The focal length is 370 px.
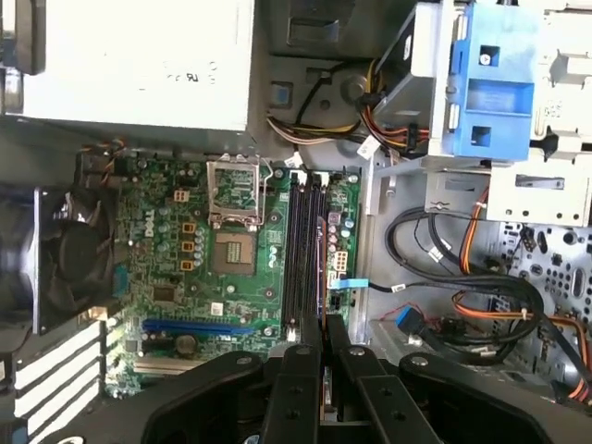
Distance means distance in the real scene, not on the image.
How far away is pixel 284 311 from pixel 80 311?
0.577ft

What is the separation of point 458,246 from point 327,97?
0.201 metres

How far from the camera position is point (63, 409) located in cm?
31.0

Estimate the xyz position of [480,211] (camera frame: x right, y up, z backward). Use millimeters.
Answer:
(158, 13, -312)

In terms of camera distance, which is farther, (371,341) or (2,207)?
(371,341)

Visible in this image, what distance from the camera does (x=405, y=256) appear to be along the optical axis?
1.238 feet

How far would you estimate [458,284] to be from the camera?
1.129 ft

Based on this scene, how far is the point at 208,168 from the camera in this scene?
1.082 ft

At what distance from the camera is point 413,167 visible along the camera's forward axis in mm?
236

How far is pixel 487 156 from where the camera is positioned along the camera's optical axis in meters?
0.200

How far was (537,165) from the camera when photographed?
0.689 feet

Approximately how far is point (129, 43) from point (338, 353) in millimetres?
201

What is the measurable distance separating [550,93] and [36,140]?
1.052ft

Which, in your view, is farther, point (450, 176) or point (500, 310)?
point (500, 310)

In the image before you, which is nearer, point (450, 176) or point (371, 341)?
point (450, 176)

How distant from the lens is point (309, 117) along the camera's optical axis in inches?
14.13

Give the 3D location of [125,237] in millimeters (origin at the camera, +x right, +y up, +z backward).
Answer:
(-169, -11, -358)

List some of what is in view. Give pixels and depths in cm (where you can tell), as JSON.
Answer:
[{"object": "ram", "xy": [321, 264]}, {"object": "fan", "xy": [69, 260], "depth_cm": 25.0}]
